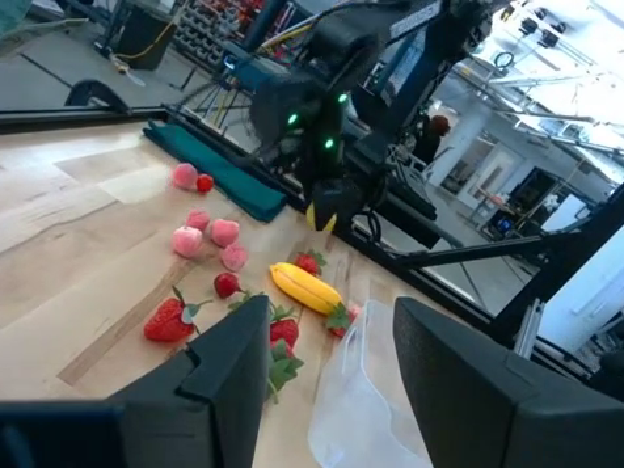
Suppose you drive the end effector forward by 53 centimetres. Would you still come up short of the small red strawberry at <205, 184>? Yes or no?

no

How far forward must the end effector still travel before its fingertips draw level with the banana?

27.3 centimetres

how far left or right do the fingers have to go to be in line with the small red strawberry at <205, 184>

11.2 centimetres left

